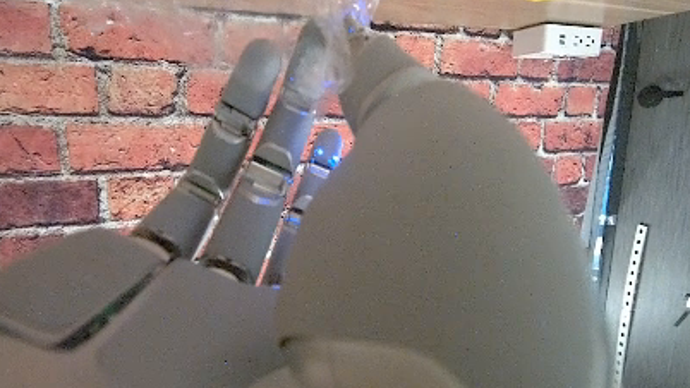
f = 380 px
Which is closer to where the photo was taken from, the point at (668,155) or the point at (24,9)? Reply in plain English.
Comparing the point at (668,155) with the point at (24,9), the nearer to the camera is the point at (24,9).
Order the point at (536,28) and the point at (83,54) by distance to the camera: which is closest? Reply in plain English.
Out of the point at (536,28) and the point at (83,54), closest to the camera is the point at (83,54).
Work out which of the point at (675,145) and the point at (143,186) is closer to the camera. Reply in plain English.
Weighing the point at (675,145) against the point at (143,186) for camera distance, the nearer is the point at (143,186).
I'd like the distance from the camera to the point at (668,285). Reply in plain English.
The point at (668,285) appears at a camera distance of 1740mm.
how far the point at (536,28) from the point at (668,285)
Reply in plain English.
A straight line from the point at (536,28) to the point at (668,285) would be 1610mm long.
